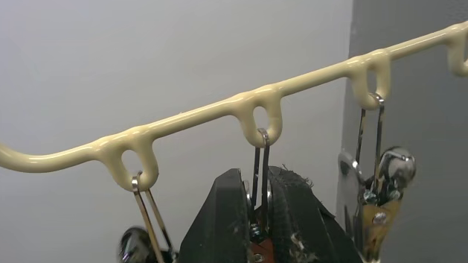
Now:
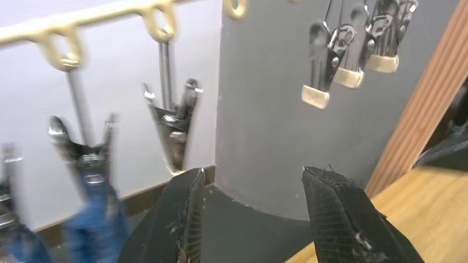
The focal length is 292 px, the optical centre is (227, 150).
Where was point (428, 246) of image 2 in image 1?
out of view
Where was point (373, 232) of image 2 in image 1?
on the gripper
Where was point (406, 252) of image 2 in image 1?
on the gripper
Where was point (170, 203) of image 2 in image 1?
on the gripper
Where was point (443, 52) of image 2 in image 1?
out of view
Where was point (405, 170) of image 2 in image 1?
out of view
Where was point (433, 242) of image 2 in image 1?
out of view
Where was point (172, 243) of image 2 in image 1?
on the gripper
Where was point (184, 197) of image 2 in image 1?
on the gripper
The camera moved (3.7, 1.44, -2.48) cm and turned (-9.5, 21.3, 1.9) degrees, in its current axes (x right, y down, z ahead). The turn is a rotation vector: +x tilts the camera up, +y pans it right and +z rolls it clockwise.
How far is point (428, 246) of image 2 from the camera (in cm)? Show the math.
Same point in image 1: out of view, so can't triangulate
Depth ≈ 31.1 cm
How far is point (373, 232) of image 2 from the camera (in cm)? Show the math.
Same point in image 1: it moves with the camera, so can't triangulate
Depth ≈ 6.4 cm
